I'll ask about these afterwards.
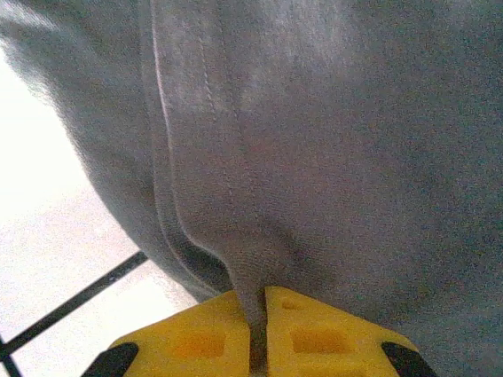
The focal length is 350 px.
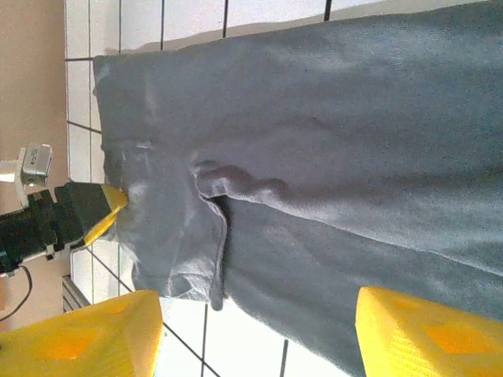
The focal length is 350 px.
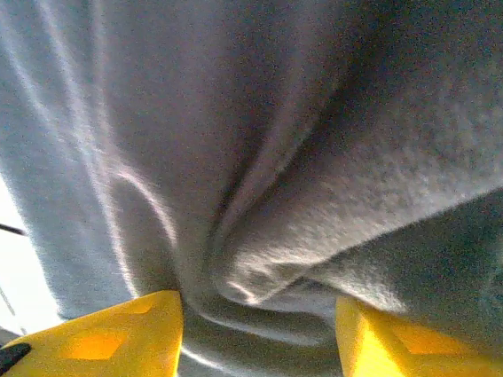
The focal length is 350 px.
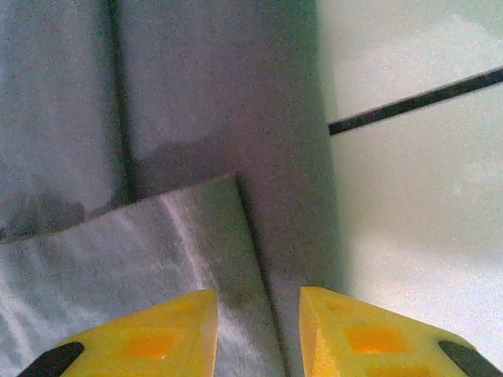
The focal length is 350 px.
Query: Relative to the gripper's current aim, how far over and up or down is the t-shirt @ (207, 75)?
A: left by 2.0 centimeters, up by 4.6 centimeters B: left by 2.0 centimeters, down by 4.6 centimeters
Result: A
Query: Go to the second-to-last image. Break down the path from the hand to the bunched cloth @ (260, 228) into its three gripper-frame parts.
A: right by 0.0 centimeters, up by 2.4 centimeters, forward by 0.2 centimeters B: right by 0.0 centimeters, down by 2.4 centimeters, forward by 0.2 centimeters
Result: A
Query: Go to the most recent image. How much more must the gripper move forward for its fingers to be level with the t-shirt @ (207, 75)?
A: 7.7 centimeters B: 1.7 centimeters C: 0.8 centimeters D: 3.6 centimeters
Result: A
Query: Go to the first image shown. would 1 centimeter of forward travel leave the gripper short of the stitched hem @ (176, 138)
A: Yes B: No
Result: A
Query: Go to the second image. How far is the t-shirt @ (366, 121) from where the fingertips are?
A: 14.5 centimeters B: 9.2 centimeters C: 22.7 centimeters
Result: A
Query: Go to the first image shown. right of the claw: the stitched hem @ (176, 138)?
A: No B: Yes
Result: A
